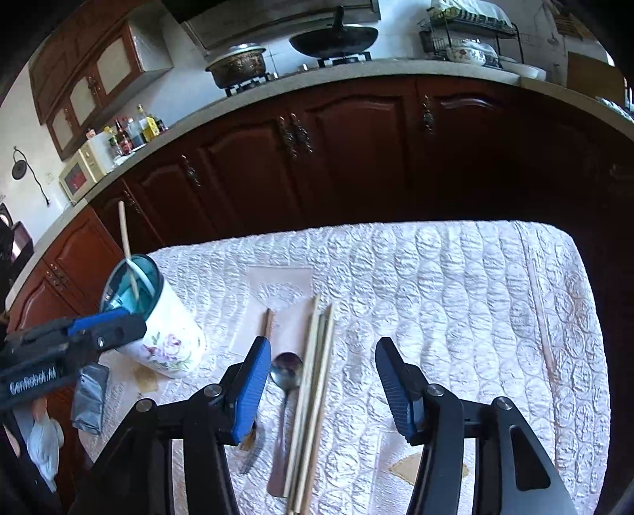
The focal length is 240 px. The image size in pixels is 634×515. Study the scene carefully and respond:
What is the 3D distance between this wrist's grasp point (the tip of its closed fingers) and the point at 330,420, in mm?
130

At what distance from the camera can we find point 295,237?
33.6cm

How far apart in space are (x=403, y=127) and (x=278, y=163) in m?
0.43

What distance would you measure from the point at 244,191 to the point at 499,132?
0.96 metres

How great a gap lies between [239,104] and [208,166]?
0.896 feet

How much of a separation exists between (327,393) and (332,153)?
71.6cm

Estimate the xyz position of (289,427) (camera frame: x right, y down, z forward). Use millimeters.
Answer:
(-31, 149, 216)

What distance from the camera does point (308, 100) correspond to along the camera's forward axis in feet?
1.91

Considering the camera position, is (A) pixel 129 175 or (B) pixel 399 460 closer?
(B) pixel 399 460

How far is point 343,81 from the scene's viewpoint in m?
0.53

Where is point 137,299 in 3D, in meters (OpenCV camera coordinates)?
(-0.253, 0.025, 0.271)

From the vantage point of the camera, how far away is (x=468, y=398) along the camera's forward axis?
7.35 inches

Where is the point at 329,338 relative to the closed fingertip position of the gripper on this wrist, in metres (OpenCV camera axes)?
(0.011, 0.029, 0.147)

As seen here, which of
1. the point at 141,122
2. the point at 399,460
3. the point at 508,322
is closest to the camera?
the point at 399,460

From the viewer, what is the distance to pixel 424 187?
2.505 ft

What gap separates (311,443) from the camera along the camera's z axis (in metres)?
0.20

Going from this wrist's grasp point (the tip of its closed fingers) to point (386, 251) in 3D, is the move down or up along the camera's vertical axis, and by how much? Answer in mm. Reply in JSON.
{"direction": "up", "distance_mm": 73}

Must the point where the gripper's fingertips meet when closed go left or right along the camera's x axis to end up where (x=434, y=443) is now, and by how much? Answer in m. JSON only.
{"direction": "right", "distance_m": 0.030}

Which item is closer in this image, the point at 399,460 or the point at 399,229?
the point at 399,460

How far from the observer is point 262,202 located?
0.88 metres

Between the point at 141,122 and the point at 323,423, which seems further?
the point at 141,122

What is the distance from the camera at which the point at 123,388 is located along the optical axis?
282 millimetres

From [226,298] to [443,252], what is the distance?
0.31 meters

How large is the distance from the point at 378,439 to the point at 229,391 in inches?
6.95

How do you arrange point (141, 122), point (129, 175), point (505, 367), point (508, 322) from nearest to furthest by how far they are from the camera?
point (505, 367), point (508, 322), point (129, 175), point (141, 122)

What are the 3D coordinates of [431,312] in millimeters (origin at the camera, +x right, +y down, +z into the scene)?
(128, 35, 258)

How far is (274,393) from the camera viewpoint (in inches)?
9.74
